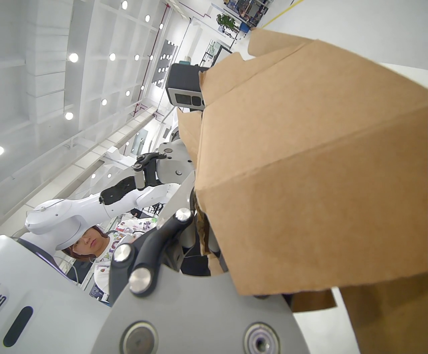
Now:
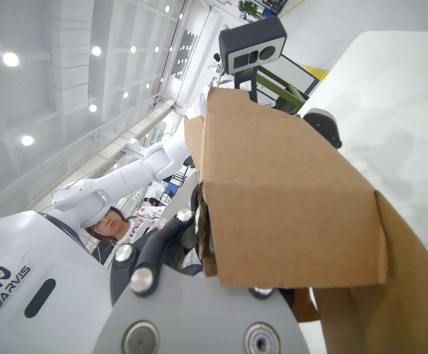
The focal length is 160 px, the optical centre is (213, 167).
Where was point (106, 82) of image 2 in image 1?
[83, 90]
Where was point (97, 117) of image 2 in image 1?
[74, 125]
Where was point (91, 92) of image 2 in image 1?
[67, 99]
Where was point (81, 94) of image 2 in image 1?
[56, 101]
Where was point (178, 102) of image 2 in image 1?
[159, 110]
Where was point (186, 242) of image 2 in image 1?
on the gripper
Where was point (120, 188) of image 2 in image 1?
[97, 207]
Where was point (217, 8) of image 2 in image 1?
[196, 20]
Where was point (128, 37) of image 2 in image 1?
[107, 44]
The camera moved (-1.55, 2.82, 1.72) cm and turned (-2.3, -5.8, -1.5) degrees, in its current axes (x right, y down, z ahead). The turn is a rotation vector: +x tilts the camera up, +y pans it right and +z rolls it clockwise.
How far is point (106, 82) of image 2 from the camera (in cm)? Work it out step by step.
In image 1: (83, 90)
Lens distortion: too large to triangulate
Depth by eye: about 411.2 cm
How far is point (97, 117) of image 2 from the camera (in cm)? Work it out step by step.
In image 1: (74, 125)
Lens distortion: too large to triangulate
Depth by eye: about 440.4 cm
